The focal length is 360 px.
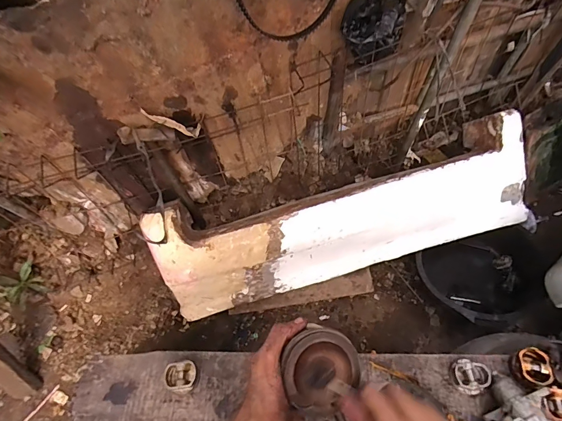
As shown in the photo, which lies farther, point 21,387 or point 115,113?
point 21,387

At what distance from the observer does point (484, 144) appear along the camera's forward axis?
132.1 cm

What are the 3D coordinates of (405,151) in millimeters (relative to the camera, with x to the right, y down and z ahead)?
(484, -228, 1384)

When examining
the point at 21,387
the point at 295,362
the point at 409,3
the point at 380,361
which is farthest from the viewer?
the point at 21,387

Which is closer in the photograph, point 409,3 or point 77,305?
point 409,3

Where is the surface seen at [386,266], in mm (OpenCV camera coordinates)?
(433, 228, 1455)

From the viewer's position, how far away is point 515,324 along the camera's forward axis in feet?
4.158

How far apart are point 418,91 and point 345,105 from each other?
33.0 centimetres

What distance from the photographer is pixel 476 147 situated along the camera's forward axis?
1352mm

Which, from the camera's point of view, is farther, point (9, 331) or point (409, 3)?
point (9, 331)

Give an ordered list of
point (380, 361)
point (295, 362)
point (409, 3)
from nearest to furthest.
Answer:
point (295, 362) → point (380, 361) → point (409, 3)

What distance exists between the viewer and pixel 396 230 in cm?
128.7

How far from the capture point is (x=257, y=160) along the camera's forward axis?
4.156ft

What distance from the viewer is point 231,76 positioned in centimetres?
93.8

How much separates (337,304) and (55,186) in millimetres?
1055

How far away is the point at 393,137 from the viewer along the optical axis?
60.45 inches

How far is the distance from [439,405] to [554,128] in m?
1.187

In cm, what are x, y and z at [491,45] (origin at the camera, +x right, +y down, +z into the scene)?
(78.6, -61.4, 132.6)

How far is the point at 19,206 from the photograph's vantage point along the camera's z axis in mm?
1150

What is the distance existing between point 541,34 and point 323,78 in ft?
2.827

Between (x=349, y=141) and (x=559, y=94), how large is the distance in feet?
3.102

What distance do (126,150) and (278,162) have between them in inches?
21.93

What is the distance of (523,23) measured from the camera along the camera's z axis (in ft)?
3.938
